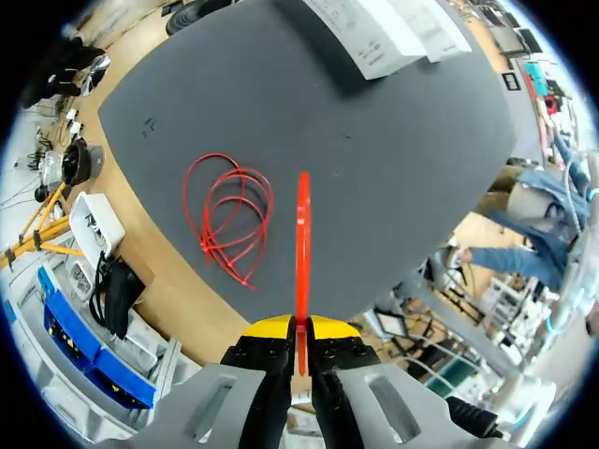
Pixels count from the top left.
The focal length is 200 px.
the red coil located at (231, 222) camera range	29 centimetres
the spot at pixel (168, 112) range from camera	21 centimetres
the spot at pixel (287, 195) compared to the spot at pixel (170, 309), nearer	the spot at pixel (287, 195)
lens-to-spot at pixel (265, 244) distance	31 centimetres
